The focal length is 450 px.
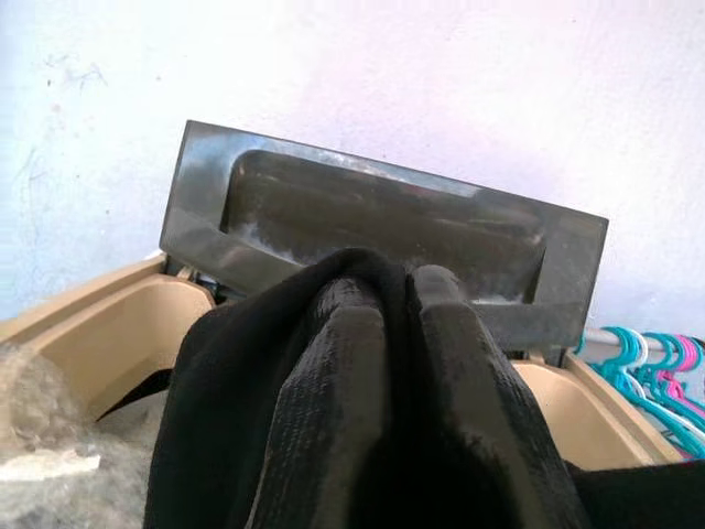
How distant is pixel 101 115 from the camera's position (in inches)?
23.92

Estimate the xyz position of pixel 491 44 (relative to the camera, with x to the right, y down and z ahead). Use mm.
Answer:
(174, -268, 561)

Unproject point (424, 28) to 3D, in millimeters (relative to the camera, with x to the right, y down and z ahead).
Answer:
(90, -291, 565)

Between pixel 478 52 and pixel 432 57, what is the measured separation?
58 millimetres

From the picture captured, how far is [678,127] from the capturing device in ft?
1.837

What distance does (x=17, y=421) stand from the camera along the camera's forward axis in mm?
199

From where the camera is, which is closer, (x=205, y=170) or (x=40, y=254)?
(x=205, y=170)

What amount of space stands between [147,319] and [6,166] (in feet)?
1.345

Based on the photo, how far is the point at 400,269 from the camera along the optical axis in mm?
96

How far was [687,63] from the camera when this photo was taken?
1.805 feet

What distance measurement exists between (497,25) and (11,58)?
64.3cm

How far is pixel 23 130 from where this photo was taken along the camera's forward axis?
61.3 centimetres

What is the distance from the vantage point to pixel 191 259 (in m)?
0.434

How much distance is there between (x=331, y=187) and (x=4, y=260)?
533mm

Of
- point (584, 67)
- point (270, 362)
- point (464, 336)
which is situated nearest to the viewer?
point (464, 336)

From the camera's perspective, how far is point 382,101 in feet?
1.906

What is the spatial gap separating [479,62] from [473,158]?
4.72 inches

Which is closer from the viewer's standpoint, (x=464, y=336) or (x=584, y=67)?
(x=464, y=336)

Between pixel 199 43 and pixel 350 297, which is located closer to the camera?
pixel 350 297

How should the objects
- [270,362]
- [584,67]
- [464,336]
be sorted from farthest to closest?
[584,67]
[270,362]
[464,336]

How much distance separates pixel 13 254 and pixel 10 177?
0.353 ft

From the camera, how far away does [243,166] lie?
1.419 feet

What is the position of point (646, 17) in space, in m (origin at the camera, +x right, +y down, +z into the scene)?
(0.357, -0.293, 0.545)
